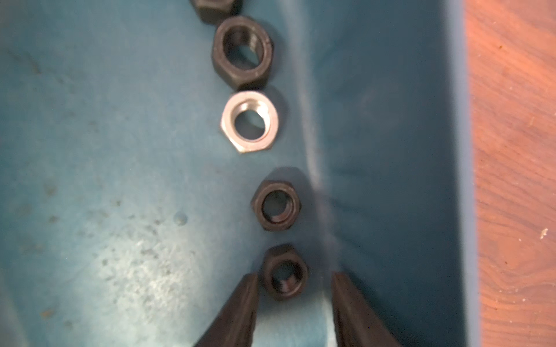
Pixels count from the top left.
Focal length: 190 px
Which direction along the image's vertical axis must the gripper shift to point at the black nut located at (238, 31)?
(A) down
(B) up
Answer: (B) up
What lateral offset separates the black nut located at (238, 31) from the gripper's fingertips?
(A) right 2.7 centimeters
(B) left 2.7 centimeters
Answer: (B) left 2.7 centimeters
Does the direction the gripper faces take it within 3.3 centimeters of the shiny silver nut located at (244, 101)?
(A) Yes
(B) No
Answer: (B) No
if the hand moves 2 centimeters straight ahead, does it still fall short of the black nut located at (238, 31)
(A) No
(B) Yes
Answer: (B) Yes
How far forward along the tool axis does the shiny silver nut located at (244, 101) sit relative to the gripper's fingertips?
(A) 3.1 centimeters
(B) 5.3 centimeters
Answer: (A) 3.1 centimeters
